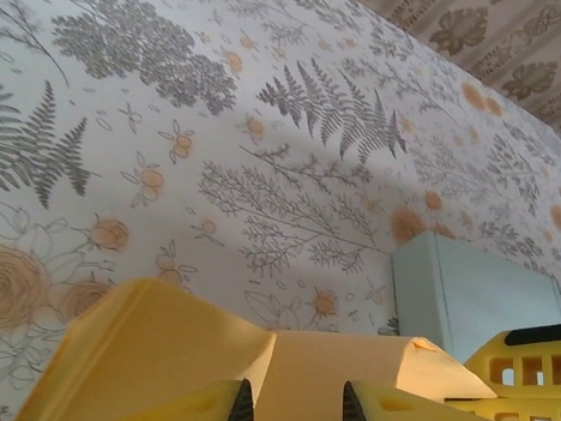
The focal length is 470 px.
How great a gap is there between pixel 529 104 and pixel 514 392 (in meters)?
0.612

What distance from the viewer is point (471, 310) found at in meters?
0.314

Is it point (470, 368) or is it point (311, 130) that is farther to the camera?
point (311, 130)

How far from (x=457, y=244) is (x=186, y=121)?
0.688ft

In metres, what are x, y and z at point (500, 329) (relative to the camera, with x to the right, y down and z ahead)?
(0.155, 0.084, 0.322)

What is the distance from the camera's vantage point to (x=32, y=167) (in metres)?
0.240

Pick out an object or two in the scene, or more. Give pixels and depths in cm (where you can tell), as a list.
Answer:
- pale blue box (471, 290): 32.3 cm
- paper box (321, 364)

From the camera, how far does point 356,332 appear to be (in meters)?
0.312

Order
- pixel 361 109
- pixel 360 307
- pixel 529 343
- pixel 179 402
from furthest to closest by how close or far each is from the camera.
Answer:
pixel 361 109
pixel 360 307
pixel 529 343
pixel 179 402

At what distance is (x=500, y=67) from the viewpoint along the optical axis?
61.4cm

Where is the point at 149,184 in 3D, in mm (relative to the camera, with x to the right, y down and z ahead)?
(-76, -15, 272)

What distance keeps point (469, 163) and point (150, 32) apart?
337 millimetres

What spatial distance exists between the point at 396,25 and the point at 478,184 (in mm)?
202

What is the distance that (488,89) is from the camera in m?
0.596

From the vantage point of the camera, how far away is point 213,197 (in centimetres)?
29.3

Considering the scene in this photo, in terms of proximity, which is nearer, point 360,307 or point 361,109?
point 360,307

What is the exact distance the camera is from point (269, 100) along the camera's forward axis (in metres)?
0.359

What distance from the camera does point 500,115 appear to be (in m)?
0.581
